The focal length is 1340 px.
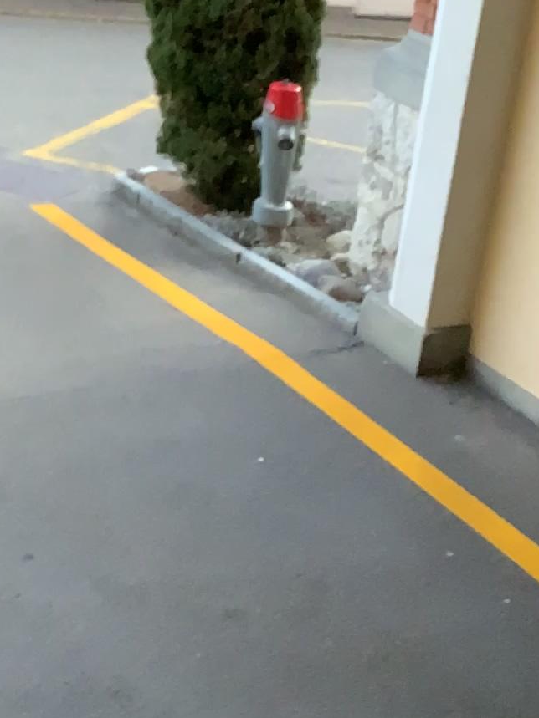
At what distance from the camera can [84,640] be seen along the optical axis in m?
3.89

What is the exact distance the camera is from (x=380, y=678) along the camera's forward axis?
3.89 metres

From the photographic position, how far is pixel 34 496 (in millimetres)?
4627

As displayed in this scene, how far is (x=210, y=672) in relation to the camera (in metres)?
3.83
